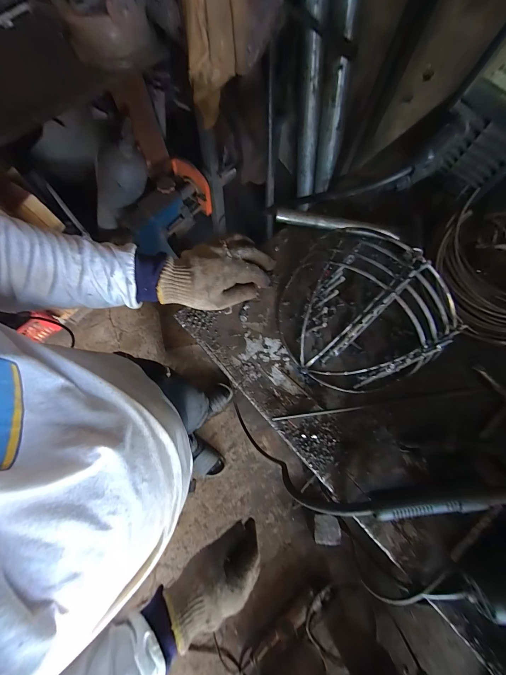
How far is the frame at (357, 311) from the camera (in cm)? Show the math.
Opposite edges: (277, 323), (461, 324)
Physical size ~ 25.2 cm
Size in pixels = sqrt((461 - 277)**2 + (324 - 323)**2) = 184 px
Focal length ~ 270 px
Distance = focal length * physical size / size in pixels = 270 * 25.2 / 184 = 37.0 cm
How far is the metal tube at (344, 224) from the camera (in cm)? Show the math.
Opposite edges: (274, 214), (399, 235)
Physical size ~ 21.3 cm
Size in pixels = sqrt((399 - 274)**2 + (235 - 214)**2) = 127 px
Distance = focal length * physical size / size in pixels = 270 * 21.3 / 127 = 45.3 cm
